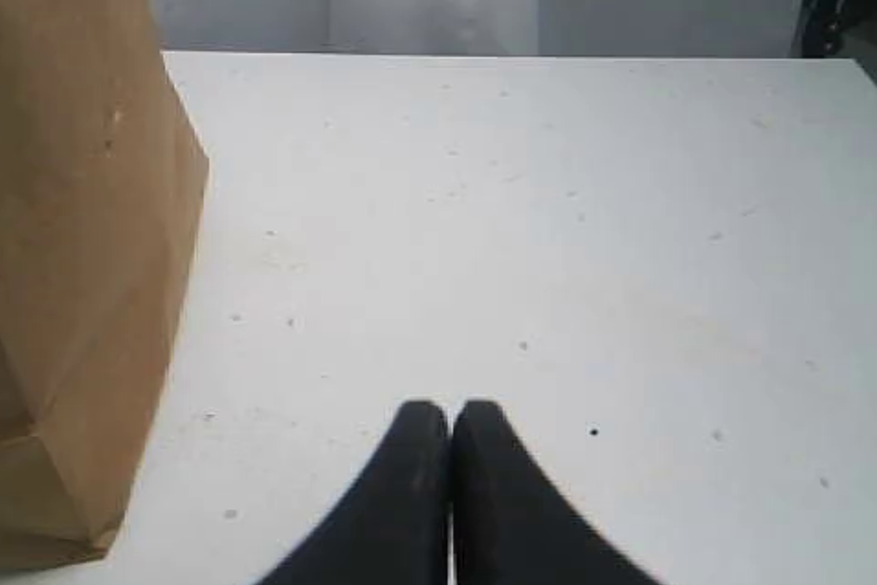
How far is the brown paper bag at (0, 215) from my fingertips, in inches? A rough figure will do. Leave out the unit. 7
